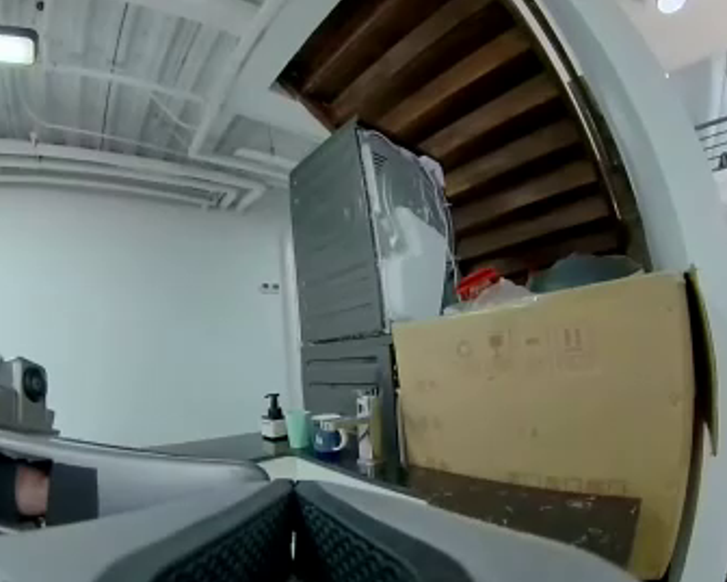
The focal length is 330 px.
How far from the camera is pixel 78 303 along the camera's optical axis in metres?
1.787

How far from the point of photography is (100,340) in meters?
1.839

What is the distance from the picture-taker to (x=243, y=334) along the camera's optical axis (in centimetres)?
262.9

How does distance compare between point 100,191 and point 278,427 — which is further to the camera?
point 100,191

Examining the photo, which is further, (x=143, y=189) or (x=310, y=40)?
(x=143, y=189)

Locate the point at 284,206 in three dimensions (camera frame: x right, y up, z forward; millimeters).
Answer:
(-783, 871, 3235)

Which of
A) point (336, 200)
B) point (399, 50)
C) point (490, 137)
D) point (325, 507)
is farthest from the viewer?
point (490, 137)

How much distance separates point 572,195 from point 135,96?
9.288 ft

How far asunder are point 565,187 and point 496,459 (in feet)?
6.006

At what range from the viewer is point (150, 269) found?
2.206m

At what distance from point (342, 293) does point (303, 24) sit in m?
1.312

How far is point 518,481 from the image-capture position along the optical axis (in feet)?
1.605

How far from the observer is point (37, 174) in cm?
157.5

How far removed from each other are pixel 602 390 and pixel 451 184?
6.227ft

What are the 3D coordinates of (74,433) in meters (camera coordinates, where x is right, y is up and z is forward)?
(-1.932, -0.955, 1.562)

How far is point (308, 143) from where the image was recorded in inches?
95.21

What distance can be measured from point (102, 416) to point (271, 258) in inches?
77.50

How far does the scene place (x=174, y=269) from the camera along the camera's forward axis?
2.337m

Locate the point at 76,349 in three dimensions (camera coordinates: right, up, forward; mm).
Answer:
(-1966, -375, 1714)

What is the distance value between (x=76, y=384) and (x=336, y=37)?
2.721 m

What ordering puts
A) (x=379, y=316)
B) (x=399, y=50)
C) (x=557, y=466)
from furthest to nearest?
1. (x=399, y=50)
2. (x=379, y=316)
3. (x=557, y=466)

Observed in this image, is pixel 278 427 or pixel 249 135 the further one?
pixel 249 135

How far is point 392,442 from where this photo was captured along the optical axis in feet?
2.270
